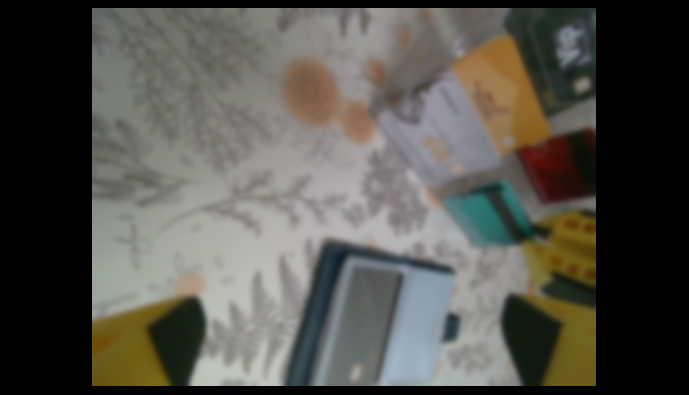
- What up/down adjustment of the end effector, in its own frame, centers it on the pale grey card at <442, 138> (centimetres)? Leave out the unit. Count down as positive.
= -1.4
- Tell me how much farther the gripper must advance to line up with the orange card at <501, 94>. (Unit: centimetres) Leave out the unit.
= 13.6
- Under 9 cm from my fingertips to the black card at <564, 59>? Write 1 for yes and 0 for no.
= 0
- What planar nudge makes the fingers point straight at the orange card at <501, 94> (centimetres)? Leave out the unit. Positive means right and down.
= [9.8, -4.6]
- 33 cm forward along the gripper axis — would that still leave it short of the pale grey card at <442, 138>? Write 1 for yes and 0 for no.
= 0
